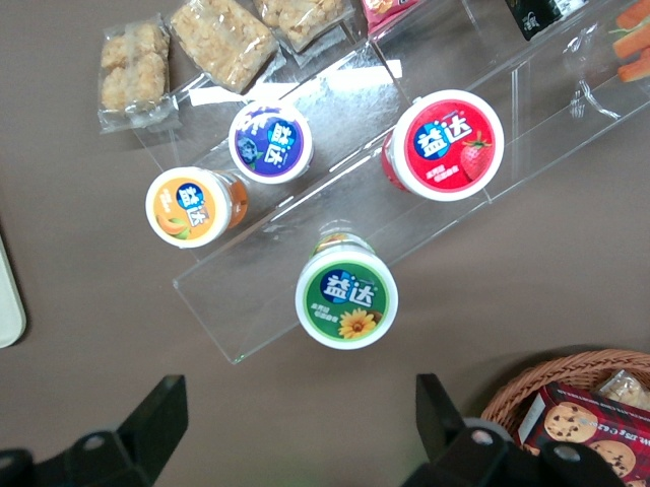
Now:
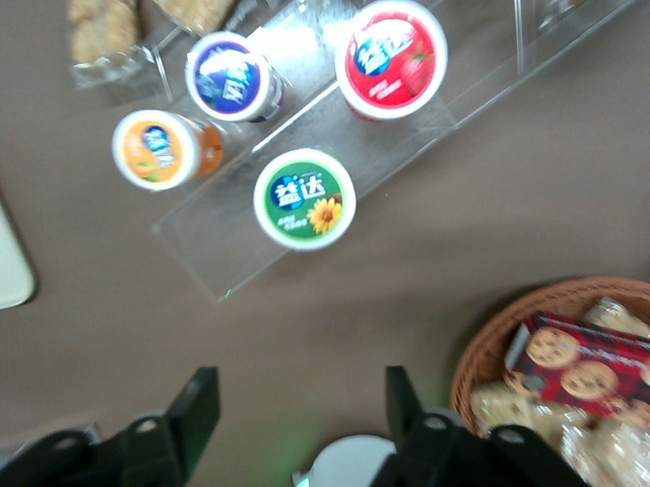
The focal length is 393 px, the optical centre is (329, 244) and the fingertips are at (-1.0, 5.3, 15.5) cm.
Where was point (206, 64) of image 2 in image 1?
[249, 126]
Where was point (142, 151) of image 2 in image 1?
[174, 208]
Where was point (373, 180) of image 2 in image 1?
[404, 248]
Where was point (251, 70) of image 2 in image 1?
[294, 136]
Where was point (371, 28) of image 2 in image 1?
[431, 114]
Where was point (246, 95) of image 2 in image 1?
[286, 160]
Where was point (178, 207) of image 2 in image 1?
[201, 263]
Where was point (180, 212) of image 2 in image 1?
[202, 268]
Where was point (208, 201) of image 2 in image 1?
[233, 259]
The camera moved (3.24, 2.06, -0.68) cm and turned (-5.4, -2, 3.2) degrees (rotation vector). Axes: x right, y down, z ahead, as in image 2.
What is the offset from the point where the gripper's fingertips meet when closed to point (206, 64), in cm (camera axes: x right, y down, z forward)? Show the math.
In image 1: (249, 126)
Lens distortion: small
Corrected for the turn = (249, 126) rotated by (5.4, 2, -3.2) degrees = (253, 90)
Parallax in x = 253 - 206 = 47 px
Pixels from centre = 253 - 329 = -76 px
Depth = (focal length * move right - pixels from centre * move ahead) / parallax = (393 * 3.24 - (-76) * (-0.68)) / 47 = (1273.32 - 51.68) / 47 = 1221.64 / 47 = 26.0 cm
Right of the camera = (x - centre x) * depth / focal length = (206 - 329) * 26.0 / 393 = -8.1 cm
Down from the camera = (y - centre y) * depth / focal length = (64 - 244) * 26.0 / 393 = -11.9 cm
From the fingertips = (right, down, depth) - fingertips = (-8.1, -11.9, 26.0) - (-1.0, 5.3, 15.5) = (-7.1, -17.2, 10.5) cm
Is that point where the fingertips would close? no
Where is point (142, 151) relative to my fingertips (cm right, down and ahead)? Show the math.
In image 1: (174, 208)
Lens distortion: small
Corrected for the turn = (174, 208) rotated by (5.4, 2, -3.2) degrees = (185, 179)
Parallax in x = 185 - 142 = 43 px
Pixels from centre = 185 - 329 = -144 px
Depth = (focal length * move right - pixels from centre * move ahead) / parallax = (393 * 3.24 - (-144) * (-0.68)) / 43 = (1273.32 - 97.92) / 43 = 1175.4 / 43 = 27.3 cm
Right of the camera ≈ -13.1 cm
Down from the camera ≈ -6.5 cm
From the fingertips = (right, down, depth) - fingertips = (-13.1, -6.5, 27.3) - (-1.0, 5.3, 15.5) = (-12.1, -11.8, 11.8) cm
Is that point where the fingertips would close? no
